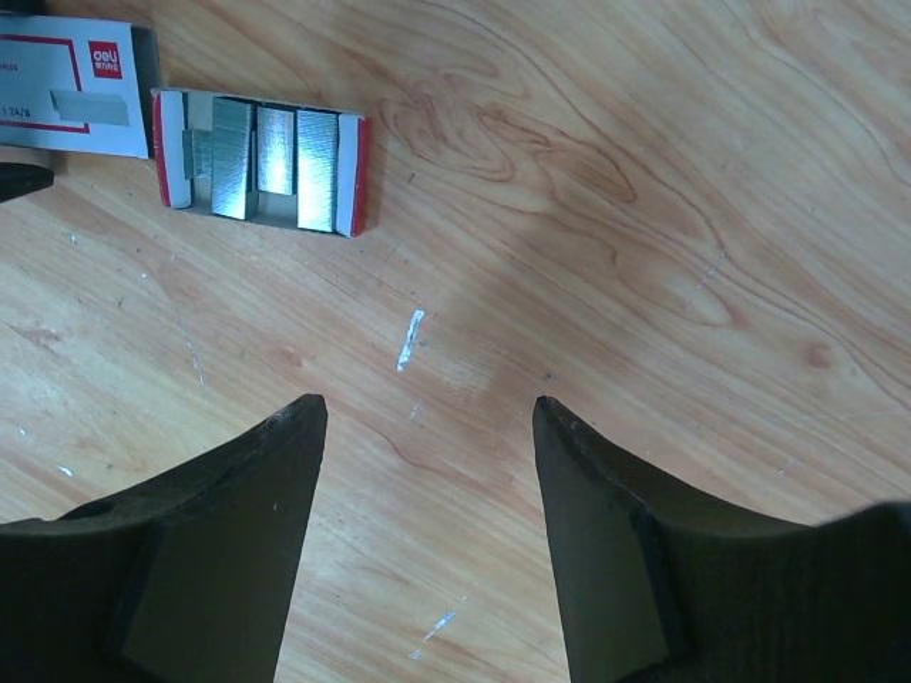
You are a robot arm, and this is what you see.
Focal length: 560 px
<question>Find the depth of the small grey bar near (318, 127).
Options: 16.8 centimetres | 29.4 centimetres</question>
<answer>16.8 centimetres</answer>
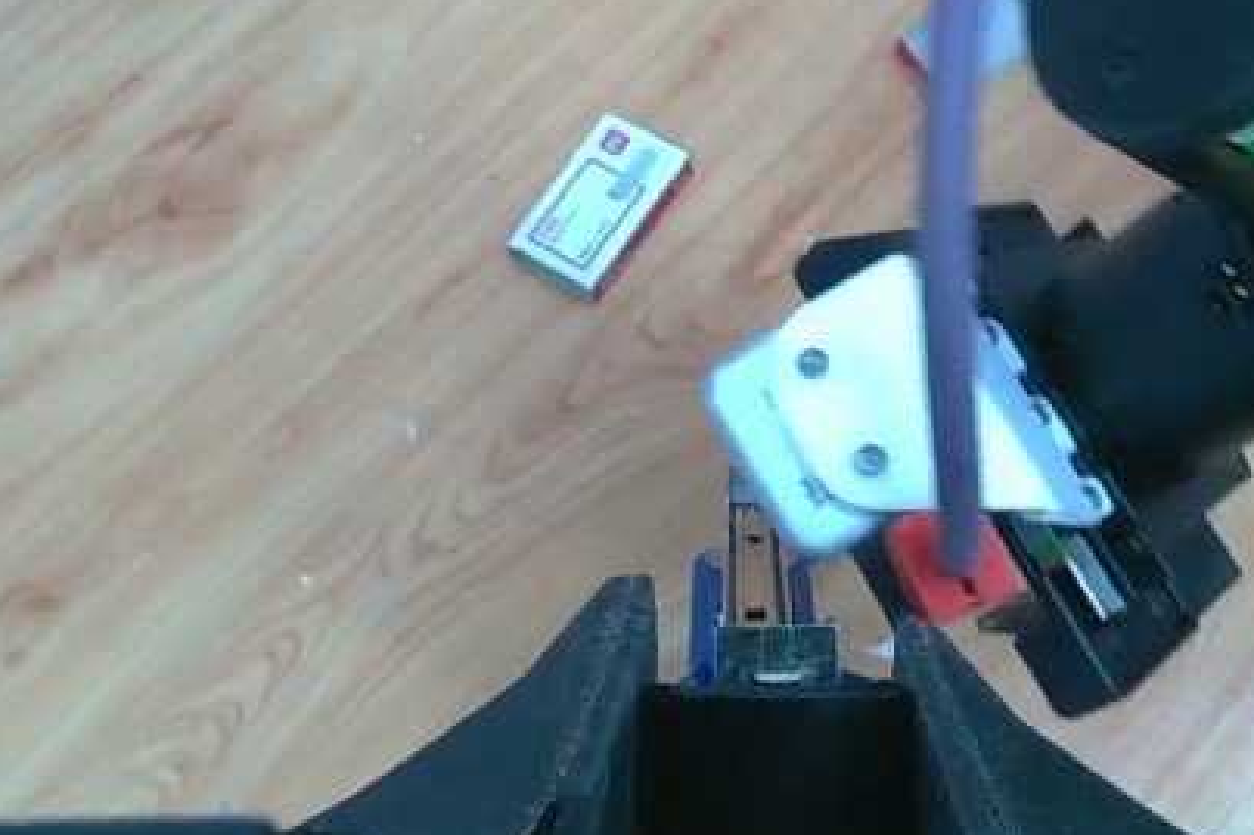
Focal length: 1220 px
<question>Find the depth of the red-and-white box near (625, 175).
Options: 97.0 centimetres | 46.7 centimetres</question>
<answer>46.7 centimetres</answer>
